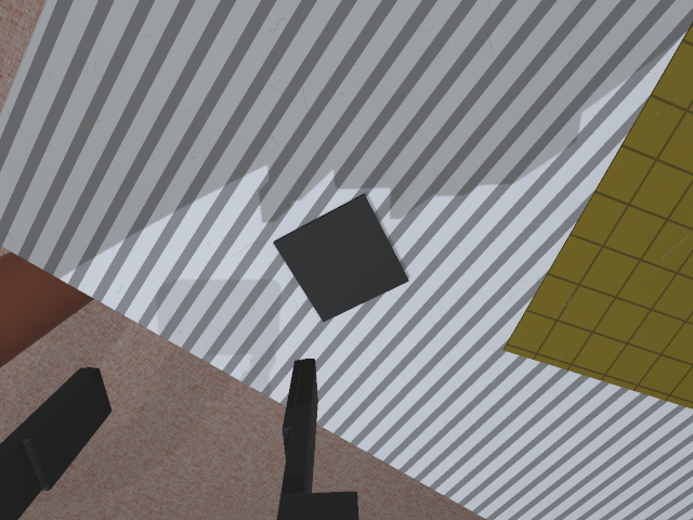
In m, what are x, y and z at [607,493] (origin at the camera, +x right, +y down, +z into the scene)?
(0.212, 0.189, 0.306)

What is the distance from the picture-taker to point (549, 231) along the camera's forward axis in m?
0.227

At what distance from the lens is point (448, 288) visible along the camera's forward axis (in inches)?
9.44

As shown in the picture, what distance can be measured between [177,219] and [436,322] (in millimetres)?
173

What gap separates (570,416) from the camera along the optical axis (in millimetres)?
278

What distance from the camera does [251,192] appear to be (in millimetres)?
217

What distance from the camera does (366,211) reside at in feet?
0.714

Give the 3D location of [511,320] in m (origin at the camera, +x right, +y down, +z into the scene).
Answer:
(0.108, 0.039, 0.248)

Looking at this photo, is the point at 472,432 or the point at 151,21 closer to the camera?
the point at 151,21

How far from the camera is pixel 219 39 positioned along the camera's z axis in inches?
7.46

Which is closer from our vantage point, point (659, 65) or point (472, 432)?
point (659, 65)

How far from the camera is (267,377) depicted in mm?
262

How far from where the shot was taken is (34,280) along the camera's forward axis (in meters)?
0.369

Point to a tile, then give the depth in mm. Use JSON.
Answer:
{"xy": [342, 259], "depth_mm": 228}

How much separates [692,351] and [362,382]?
22.6 cm

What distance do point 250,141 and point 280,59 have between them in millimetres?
44

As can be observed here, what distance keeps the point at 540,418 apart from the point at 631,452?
0.084 meters

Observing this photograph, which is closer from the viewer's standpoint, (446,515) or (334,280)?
(334,280)
